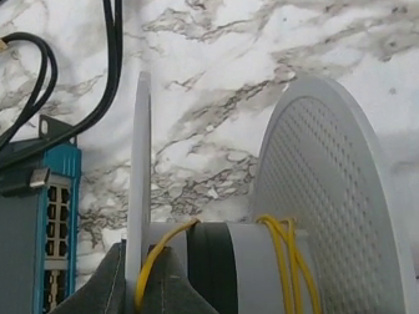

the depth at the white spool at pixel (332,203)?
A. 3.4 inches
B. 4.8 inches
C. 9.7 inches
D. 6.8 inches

D.

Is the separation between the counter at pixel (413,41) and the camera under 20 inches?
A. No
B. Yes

B.

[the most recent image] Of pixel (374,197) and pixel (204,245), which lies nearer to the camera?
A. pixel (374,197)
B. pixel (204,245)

A.

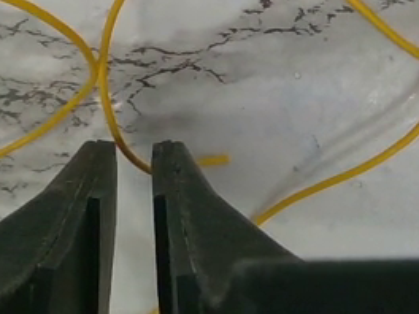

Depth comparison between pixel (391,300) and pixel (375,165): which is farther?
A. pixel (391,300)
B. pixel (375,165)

B.

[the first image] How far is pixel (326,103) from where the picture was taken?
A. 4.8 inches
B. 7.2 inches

B.

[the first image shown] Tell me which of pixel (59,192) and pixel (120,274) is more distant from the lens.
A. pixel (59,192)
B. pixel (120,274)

A.

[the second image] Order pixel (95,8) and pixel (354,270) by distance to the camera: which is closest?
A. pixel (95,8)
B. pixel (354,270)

B.

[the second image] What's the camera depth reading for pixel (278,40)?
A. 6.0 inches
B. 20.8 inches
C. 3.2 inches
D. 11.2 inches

A.

